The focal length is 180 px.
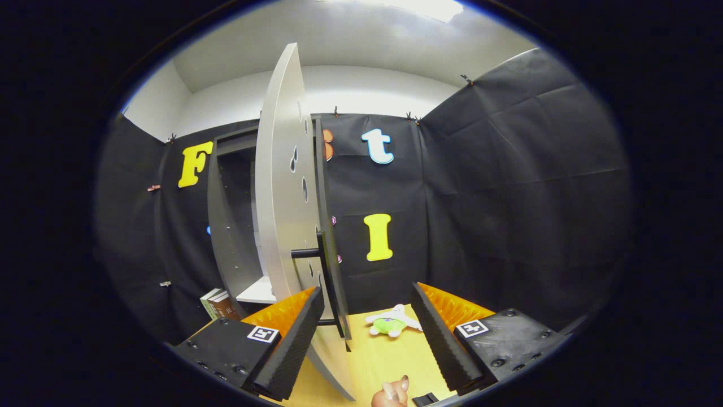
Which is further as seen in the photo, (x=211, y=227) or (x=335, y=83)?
(x=335, y=83)

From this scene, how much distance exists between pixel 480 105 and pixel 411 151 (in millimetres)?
603

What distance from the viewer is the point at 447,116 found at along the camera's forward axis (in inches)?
36.41

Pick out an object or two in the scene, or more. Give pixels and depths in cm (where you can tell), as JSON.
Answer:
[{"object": "black bar handle", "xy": [318, 254]}, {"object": "pale shelf", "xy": [257, 293], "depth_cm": 51.6}, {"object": "yellow wooden table", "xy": [384, 362]}, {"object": "cabinet", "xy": [228, 225], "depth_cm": 51.8}, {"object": "toy", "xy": [391, 323], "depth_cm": 61.1}]

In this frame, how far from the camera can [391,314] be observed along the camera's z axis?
67.5cm

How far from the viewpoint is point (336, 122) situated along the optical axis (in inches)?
42.00

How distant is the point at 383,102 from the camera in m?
1.253

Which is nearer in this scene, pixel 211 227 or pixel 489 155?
pixel 211 227

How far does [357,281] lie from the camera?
102.2 cm

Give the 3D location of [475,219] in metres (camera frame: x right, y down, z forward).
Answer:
(0.592, 0.051, 0.868)

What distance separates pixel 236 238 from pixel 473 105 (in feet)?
4.332

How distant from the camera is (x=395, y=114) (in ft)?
4.100

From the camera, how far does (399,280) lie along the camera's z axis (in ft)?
3.563

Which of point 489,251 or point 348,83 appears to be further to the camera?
point 348,83

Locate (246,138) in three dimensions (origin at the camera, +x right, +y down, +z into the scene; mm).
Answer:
(-390, -273, 474)

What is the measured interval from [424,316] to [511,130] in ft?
3.010

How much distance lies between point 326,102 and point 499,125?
1163 millimetres

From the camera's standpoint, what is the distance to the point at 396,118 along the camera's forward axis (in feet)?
3.868
